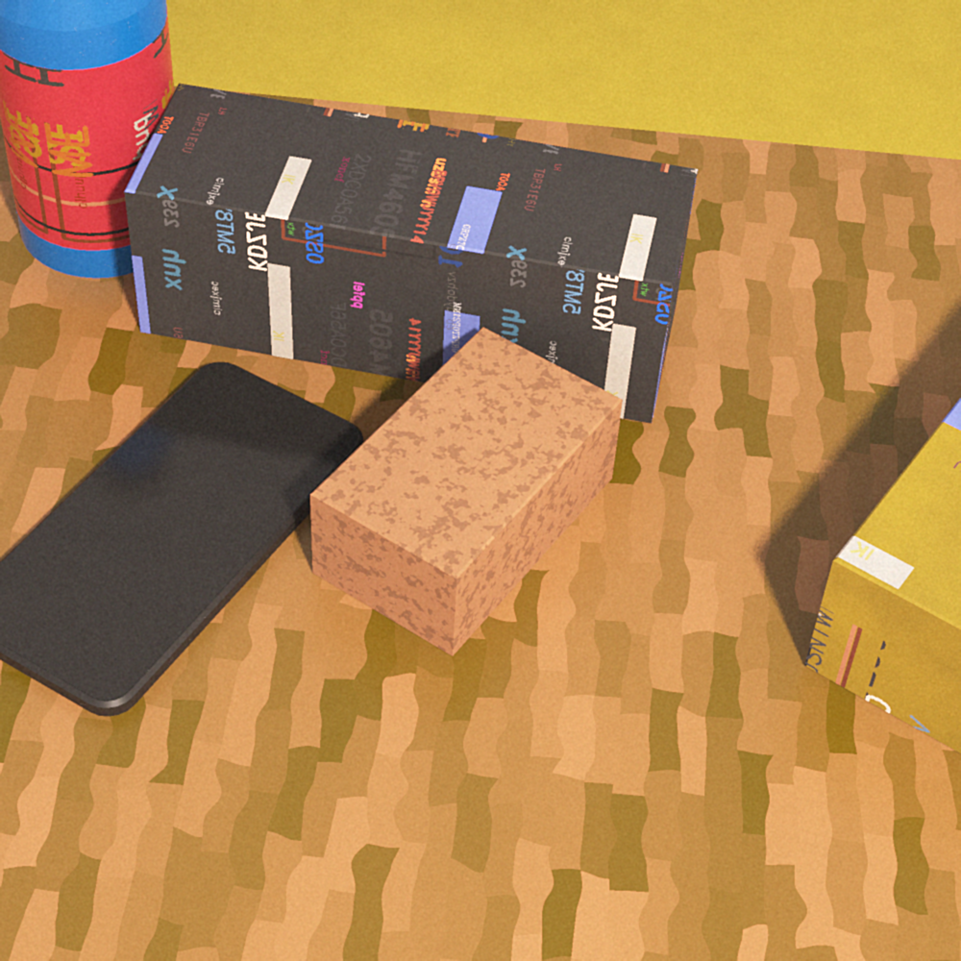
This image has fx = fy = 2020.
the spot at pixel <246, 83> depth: 223 cm
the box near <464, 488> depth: 69 cm
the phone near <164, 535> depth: 71 cm
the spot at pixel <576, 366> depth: 76 cm
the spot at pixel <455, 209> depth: 74 cm
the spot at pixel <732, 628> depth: 71 cm
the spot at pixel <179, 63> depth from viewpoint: 225 cm
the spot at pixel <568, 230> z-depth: 73 cm
